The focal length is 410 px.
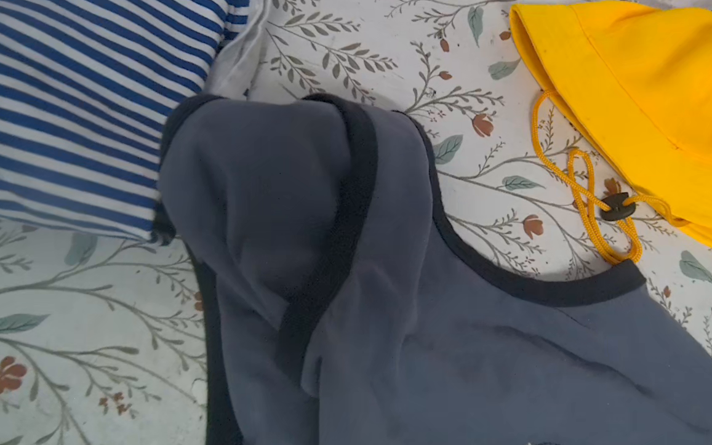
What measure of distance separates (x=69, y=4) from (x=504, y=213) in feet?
0.842

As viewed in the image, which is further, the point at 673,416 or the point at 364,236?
the point at 673,416

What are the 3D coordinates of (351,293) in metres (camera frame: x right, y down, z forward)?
(-0.001, 0.032, 0.195)

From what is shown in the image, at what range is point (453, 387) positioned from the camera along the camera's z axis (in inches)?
8.78

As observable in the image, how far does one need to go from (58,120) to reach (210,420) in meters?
0.147

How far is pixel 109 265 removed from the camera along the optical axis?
230mm

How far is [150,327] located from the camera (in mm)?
223

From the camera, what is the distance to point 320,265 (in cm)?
19.5

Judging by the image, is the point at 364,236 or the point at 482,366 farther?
the point at 482,366

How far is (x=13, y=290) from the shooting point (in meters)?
0.223

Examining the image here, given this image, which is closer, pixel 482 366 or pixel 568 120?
pixel 482 366

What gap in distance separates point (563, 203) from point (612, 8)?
15.6cm

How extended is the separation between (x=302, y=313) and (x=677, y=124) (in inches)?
11.34

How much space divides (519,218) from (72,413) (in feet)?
0.838

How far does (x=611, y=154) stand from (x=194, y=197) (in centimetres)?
25.1

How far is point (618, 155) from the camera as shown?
0.260 meters

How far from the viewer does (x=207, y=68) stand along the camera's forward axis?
250 millimetres

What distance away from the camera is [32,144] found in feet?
0.679

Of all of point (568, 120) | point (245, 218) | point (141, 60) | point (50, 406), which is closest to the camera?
point (245, 218)

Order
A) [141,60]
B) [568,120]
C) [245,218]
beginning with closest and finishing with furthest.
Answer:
[245,218] → [141,60] → [568,120]

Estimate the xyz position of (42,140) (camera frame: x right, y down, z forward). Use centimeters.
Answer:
(-13.5, -3.3, 20.7)

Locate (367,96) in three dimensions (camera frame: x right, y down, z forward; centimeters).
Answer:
(0.9, -7.5, 27.4)

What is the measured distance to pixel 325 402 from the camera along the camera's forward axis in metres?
0.209
